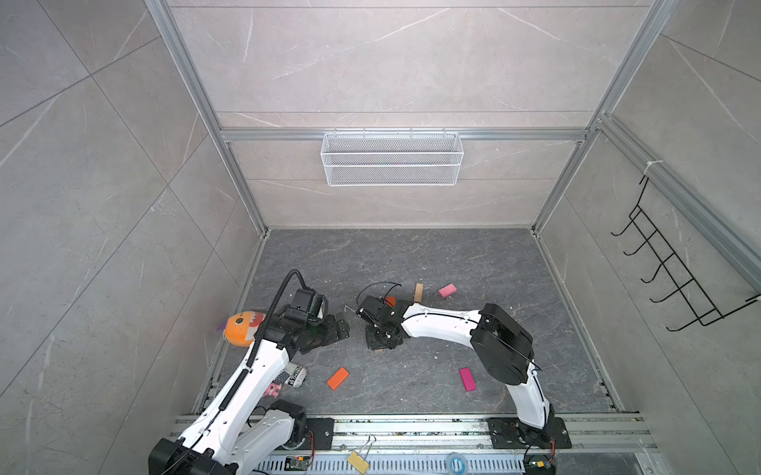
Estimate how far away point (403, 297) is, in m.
1.027
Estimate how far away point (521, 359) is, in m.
0.517
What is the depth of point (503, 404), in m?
0.803
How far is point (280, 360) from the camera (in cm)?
51.3
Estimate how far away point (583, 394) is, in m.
0.821
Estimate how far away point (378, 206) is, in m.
1.190
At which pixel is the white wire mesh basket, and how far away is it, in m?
(360, 163), 1.022 m
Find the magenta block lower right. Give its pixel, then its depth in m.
(469, 385), 0.830 m
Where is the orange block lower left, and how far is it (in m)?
(339, 377), 0.839 m
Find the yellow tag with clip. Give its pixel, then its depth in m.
(354, 456), 0.713 m
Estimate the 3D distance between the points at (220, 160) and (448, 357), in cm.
98.6
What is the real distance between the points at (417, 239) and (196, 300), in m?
0.789
